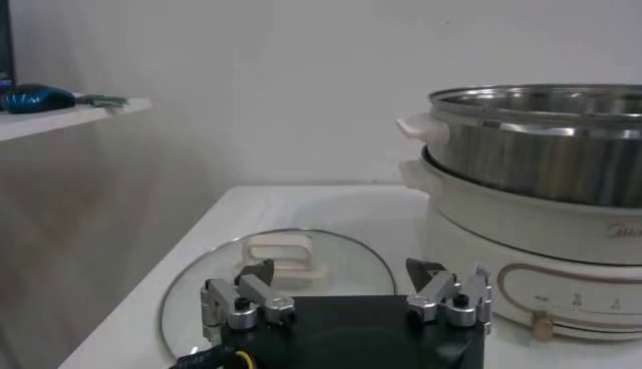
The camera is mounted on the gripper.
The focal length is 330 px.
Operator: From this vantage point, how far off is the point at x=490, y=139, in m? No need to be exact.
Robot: 0.30 m
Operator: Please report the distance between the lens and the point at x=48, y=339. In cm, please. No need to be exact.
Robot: 103 cm
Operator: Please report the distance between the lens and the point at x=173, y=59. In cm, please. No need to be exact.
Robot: 68 cm
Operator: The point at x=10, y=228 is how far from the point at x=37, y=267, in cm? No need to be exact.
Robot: 13 cm
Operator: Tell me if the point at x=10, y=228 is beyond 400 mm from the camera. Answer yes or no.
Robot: Yes
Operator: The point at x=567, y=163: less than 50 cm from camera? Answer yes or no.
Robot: Yes
